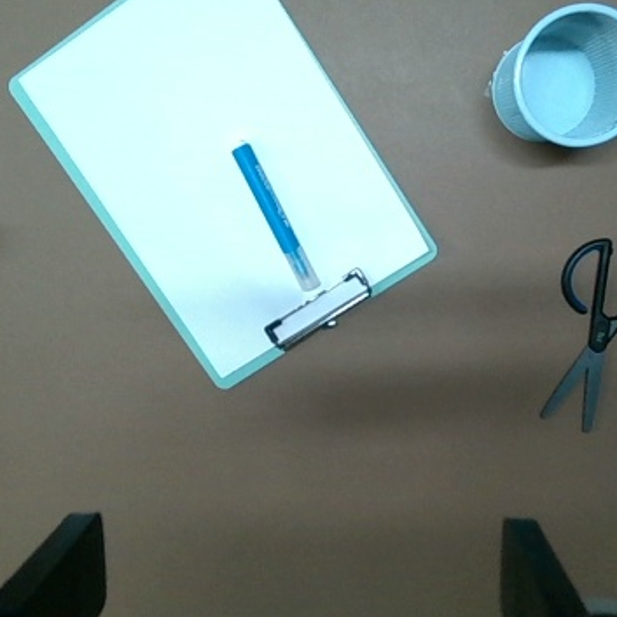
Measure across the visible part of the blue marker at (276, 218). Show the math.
Actual size ~ 12.8 cm
Endpoints: (240, 147), (312, 289)
Size in the image = sqrt((312 - 240)**2 + (289 - 147)**2) = 159 px
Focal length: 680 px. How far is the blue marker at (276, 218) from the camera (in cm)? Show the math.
Distance from the camera = focal length * actual size / size in the image = 680 * 12.8 / 159 = 54.7 cm
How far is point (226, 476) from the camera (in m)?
0.60
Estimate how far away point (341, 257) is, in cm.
55.7
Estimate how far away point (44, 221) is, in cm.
56.4
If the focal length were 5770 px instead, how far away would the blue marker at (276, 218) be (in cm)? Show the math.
Distance from the camera = focal length * actual size / size in the image = 5770 * 12.8 / 159 = 464.5 cm
